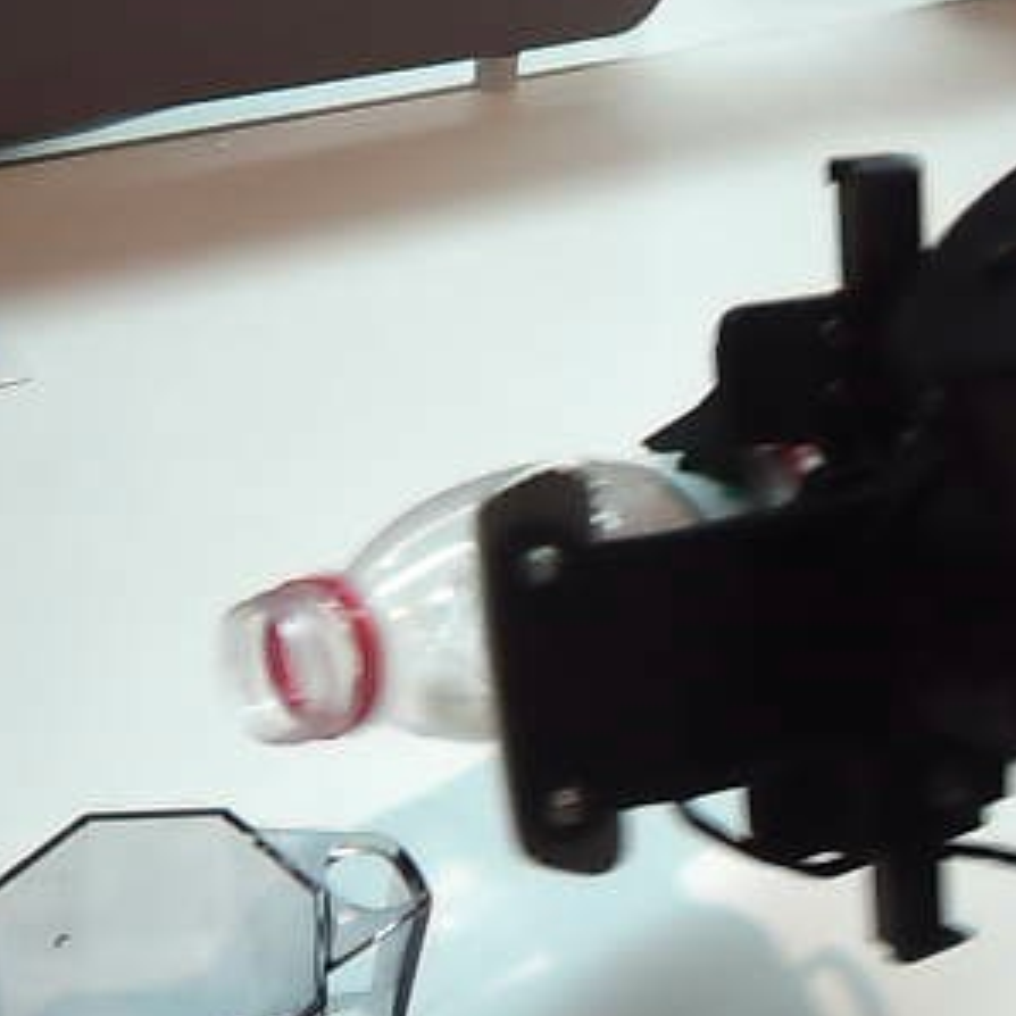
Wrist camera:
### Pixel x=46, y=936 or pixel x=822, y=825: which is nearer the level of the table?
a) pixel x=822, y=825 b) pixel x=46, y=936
b

